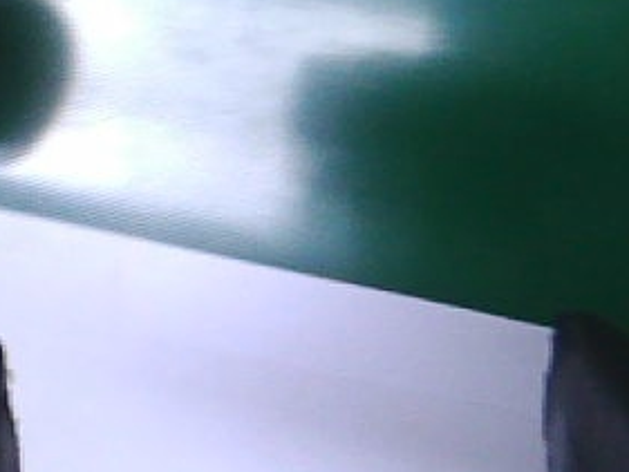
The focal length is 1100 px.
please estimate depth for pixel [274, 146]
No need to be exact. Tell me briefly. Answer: 0.23 m or so.
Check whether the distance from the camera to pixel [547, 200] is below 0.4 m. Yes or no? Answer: Yes
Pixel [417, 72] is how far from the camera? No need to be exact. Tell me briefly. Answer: About 0.23 m from the camera.
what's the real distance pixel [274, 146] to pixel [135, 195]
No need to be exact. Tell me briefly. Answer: Straight line: 0.03 m.
